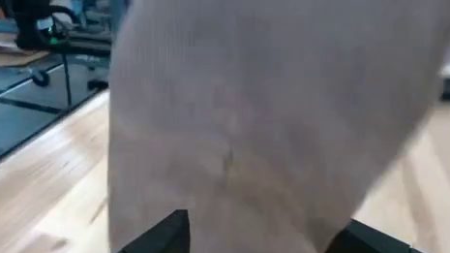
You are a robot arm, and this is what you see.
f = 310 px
The distance from the fingertips to the cloth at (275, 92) is 4.7 centimeters.
